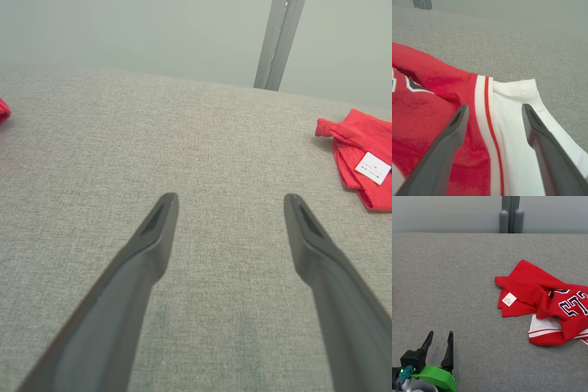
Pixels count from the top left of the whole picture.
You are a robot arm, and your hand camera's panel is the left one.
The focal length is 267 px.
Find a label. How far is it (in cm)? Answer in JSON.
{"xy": [373, 168], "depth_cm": 24.6}
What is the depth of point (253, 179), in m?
0.23
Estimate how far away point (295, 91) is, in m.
0.74
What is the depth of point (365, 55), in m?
0.68
